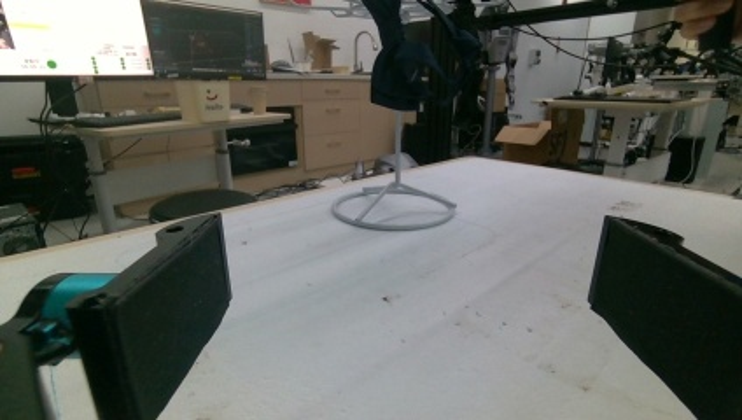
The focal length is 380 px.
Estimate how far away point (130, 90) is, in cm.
206.3
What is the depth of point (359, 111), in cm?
314.8
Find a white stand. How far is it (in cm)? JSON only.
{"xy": [394, 188], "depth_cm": 48.2}
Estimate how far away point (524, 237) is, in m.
0.35
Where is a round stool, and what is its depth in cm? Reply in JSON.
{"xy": [191, 203], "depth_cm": 116.9}
